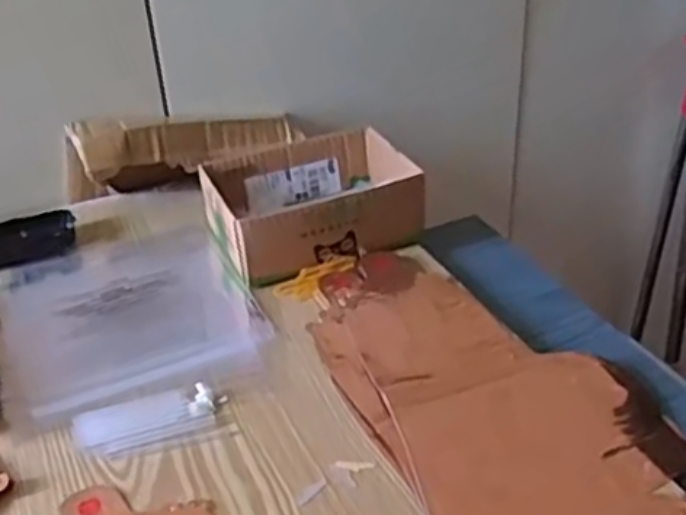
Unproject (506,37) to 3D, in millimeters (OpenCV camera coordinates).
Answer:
(207, -279, 1090)

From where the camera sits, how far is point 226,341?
2.331 ft

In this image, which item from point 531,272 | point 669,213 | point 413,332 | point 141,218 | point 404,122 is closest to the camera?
point 413,332

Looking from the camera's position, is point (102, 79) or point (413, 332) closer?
point (413, 332)

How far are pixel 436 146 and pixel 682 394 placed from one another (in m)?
0.571

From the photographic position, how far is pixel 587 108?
1.400 metres

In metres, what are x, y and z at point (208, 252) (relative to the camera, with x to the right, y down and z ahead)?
(-0.131, -0.005, 0.829)

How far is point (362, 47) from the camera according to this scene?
108.5 cm

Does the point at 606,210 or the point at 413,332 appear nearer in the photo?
the point at 413,332

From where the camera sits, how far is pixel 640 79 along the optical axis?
1.324 metres

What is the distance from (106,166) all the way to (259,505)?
440 millimetres

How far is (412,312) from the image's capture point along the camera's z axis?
28.34 inches

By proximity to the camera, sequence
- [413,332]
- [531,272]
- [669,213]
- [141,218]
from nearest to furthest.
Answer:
[413,332], [531,272], [141,218], [669,213]

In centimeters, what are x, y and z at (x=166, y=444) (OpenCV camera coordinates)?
(-12.8, 13.6, 61.6)

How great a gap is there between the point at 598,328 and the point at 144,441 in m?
0.391

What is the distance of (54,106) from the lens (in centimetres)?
87.9

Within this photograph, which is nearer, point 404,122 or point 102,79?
point 102,79

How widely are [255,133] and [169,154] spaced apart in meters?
0.104

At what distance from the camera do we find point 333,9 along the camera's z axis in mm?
1055

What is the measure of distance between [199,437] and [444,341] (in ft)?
0.682

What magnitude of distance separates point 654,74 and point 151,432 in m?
0.993

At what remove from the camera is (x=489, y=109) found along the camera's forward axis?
1.142 m

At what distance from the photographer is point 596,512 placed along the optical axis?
545mm
